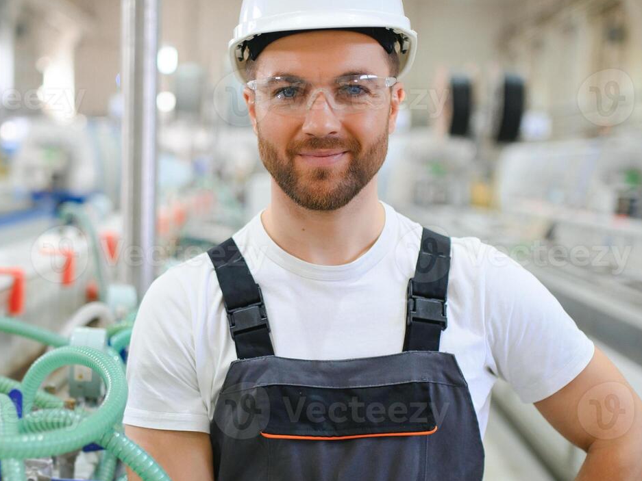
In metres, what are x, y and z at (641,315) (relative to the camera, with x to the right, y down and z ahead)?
(1.27, 0.30, 2.77)

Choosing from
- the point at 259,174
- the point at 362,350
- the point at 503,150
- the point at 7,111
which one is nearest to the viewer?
the point at 362,350

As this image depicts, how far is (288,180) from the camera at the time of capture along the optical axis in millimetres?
1106

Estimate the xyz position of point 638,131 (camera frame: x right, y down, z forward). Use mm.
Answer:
(3166, -1088, 7080)

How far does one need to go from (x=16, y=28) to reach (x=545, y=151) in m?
8.90

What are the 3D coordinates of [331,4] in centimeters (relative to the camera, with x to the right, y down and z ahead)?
(2, -37, 111)

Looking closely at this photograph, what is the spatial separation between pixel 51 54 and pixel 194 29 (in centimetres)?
573

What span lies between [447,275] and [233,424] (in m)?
0.42

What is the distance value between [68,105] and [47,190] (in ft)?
11.2

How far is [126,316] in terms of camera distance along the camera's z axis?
1762mm

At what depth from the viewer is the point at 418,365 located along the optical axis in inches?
41.8

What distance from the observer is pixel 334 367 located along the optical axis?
3.41 ft

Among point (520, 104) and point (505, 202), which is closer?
point (520, 104)

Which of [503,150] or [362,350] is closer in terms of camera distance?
[362,350]

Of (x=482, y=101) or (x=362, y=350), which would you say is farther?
(x=482, y=101)

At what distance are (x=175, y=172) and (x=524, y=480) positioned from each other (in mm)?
3822

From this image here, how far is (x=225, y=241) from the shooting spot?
1153mm

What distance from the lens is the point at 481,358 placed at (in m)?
1.15

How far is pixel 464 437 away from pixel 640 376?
1838 mm

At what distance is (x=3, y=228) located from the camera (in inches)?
209

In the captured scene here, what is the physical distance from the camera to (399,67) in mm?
1308

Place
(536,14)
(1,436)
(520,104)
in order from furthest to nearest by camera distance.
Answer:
(536,14)
(520,104)
(1,436)

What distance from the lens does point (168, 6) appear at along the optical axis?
4018 mm
